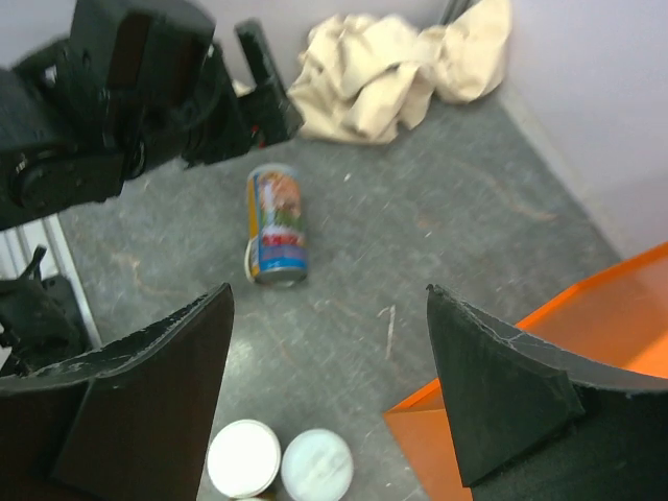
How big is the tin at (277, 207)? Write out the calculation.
True size ≈ 15.2 cm
Endpoints: (277, 164), (277, 284)
Apparent size = 284 − 164 = 120 px
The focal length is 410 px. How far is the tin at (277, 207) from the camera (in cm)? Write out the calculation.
Depth = focal length × true size / apparent size = 410 × 15.2 / 120 = 51.9 cm
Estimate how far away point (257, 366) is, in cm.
48.0
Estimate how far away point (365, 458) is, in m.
0.459
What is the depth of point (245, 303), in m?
0.508
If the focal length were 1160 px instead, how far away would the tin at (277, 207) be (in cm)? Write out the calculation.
Depth = focal length × true size / apparent size = 1160 × 15.2 / 120 = 146.9 cm
